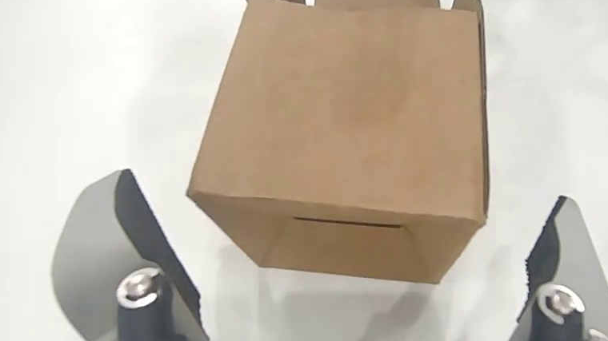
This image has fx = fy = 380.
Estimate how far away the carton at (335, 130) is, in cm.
10.8
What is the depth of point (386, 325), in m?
0.161
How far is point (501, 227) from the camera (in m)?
0.181
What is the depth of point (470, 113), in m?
0.110
